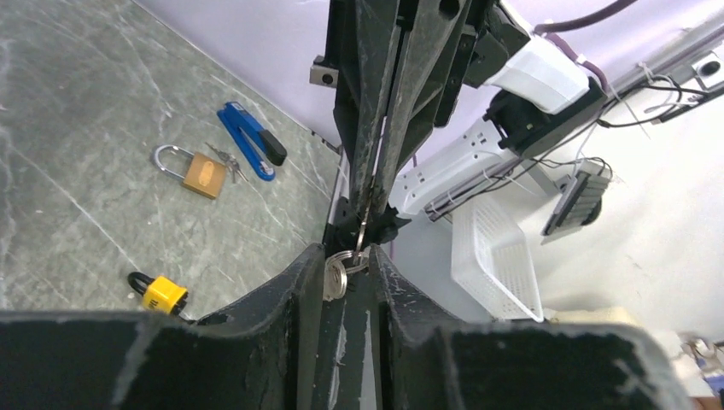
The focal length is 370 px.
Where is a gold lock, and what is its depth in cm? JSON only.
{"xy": [204, 177], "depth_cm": 54.6}
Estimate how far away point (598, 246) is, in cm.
141.3
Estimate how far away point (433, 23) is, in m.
0.14
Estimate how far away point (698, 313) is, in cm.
172.8
